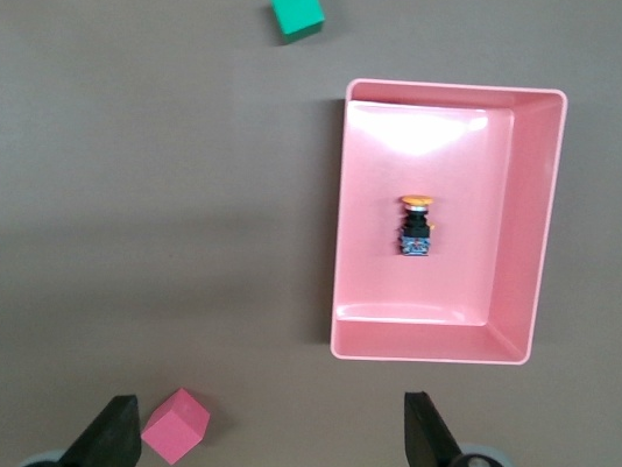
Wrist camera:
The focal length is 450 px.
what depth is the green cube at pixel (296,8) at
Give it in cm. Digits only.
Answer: 51.9
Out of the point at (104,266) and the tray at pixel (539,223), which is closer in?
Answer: tray at pixel (539,223)
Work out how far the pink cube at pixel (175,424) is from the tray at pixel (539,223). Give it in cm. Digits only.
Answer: 52.8
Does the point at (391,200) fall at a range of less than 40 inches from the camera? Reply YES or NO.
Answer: YES
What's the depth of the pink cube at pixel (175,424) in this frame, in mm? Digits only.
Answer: 594
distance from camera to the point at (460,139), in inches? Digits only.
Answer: 23.5
